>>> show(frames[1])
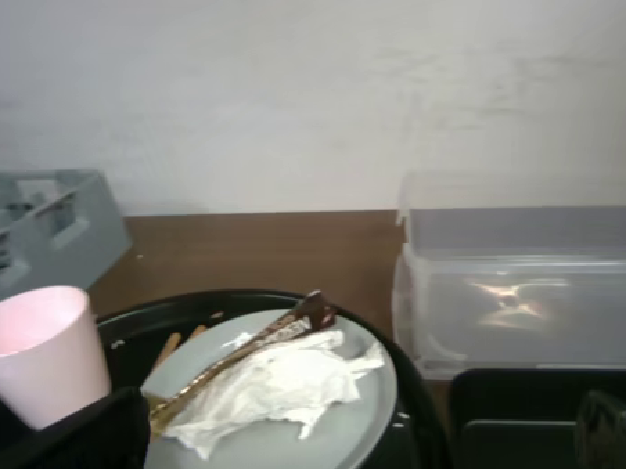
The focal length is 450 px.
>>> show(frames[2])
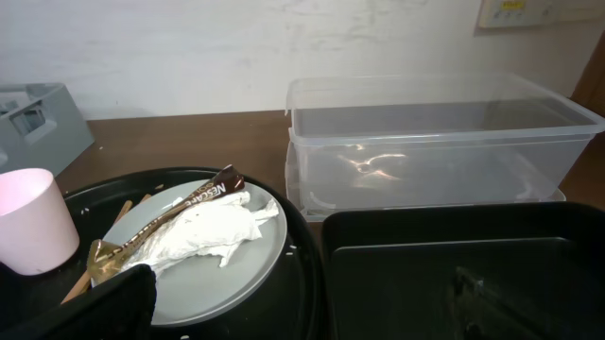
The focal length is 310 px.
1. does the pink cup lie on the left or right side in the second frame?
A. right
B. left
B
